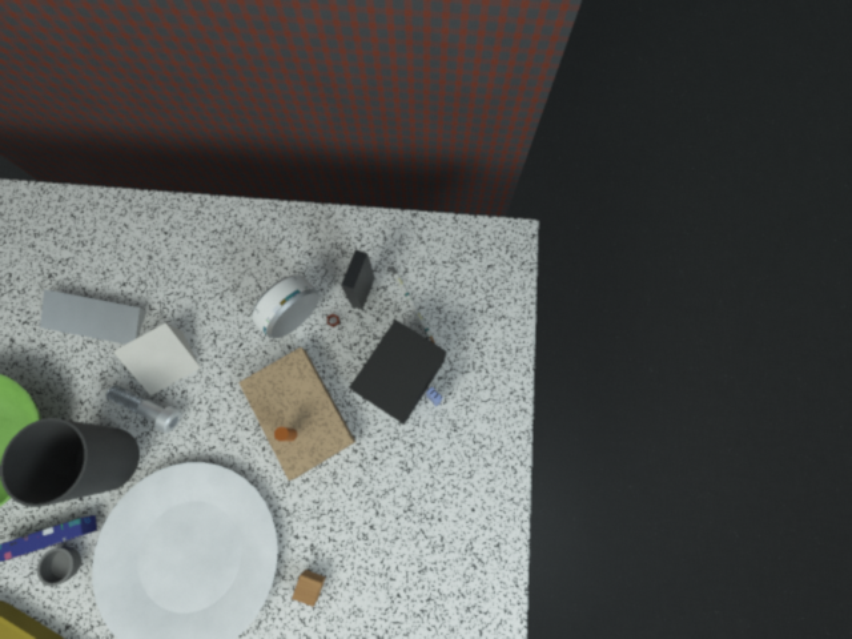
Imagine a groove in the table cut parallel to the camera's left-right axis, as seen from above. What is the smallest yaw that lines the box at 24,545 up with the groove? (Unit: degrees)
18 deg.
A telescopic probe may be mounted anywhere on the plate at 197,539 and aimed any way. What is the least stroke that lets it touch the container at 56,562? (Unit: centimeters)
2.1 centimeters.
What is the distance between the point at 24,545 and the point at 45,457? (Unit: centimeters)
10.5 centimeters.
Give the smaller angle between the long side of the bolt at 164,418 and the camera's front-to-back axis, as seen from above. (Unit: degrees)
66 deg.
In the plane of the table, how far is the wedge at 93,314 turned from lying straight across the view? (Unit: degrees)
11 deg.
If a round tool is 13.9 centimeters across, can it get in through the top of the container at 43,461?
No.
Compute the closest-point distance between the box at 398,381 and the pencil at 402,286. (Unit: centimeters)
1.2 centimeters.
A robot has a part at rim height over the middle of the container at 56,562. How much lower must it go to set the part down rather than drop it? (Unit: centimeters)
1.6 centimeters.
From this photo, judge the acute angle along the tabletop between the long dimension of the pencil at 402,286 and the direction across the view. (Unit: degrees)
61 deg.
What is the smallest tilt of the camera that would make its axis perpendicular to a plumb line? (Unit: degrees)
76 deg.
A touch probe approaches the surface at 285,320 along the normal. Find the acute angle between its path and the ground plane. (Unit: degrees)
1 deg.
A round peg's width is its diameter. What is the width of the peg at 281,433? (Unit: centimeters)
1.6 centimeters.
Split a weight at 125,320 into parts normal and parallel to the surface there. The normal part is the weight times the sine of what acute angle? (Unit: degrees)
70 deg.
